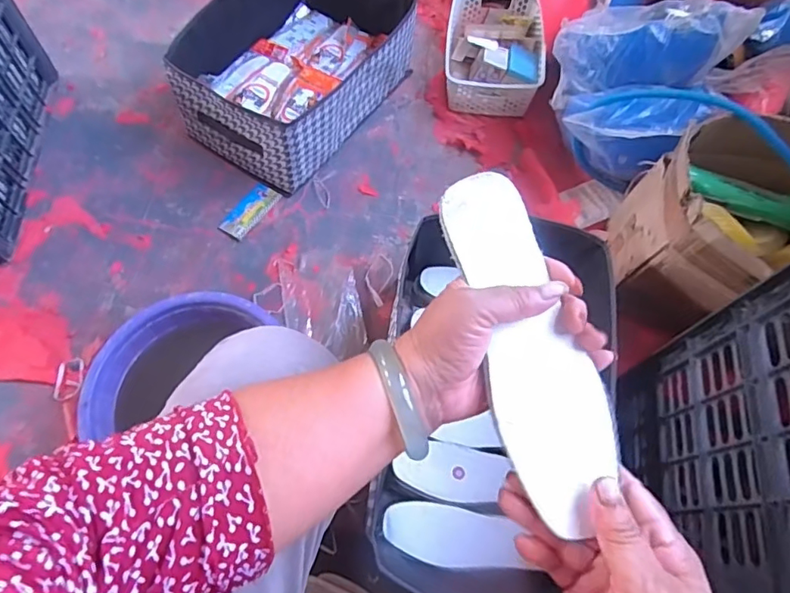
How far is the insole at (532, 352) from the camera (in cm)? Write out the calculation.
Opposite edges: (473, 175), (592, 536)
Real size ≈ 23.2 cm
Apparent size = √((592 - 473)² + (536 - 175)²) = 380 px
Focal length ≈ 520 px
Distance from the camera = focal length · real size / apparent size = 520 · 23.2 / 380 = 31.7 cm
